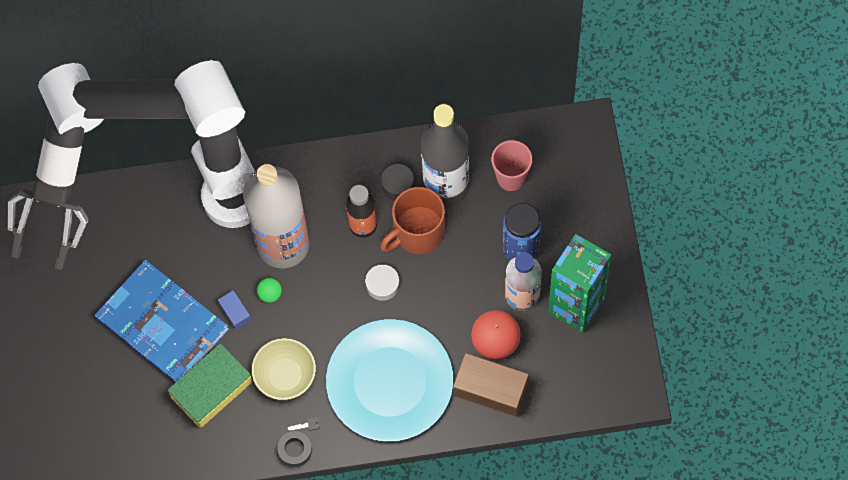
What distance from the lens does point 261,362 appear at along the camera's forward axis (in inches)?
147.71

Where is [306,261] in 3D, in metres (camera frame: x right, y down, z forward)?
(-0.194, 0.036, 3.829)

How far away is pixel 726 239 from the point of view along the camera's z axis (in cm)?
475.6

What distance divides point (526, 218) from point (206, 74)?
0.587 metres

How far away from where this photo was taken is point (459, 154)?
3.679 metres

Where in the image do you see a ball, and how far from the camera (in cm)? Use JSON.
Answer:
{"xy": [269, 290], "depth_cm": 377.2}

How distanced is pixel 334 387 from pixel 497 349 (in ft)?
0.890

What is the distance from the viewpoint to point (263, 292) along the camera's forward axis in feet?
12.383

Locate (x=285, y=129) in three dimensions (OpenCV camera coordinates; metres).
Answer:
(-0.272, -0.217, 4.552)

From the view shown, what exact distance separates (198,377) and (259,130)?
0.924 m

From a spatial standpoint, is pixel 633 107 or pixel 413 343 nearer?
pixel 413 343

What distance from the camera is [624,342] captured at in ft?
12.362

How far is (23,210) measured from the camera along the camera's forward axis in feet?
12.107

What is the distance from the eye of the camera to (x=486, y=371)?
370.4cm

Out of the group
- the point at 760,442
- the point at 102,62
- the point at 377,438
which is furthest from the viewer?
the point at 760,442

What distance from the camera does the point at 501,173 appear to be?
3.786m

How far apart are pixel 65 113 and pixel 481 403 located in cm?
80.6

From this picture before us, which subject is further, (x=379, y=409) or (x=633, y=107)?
(x=633, y=107)
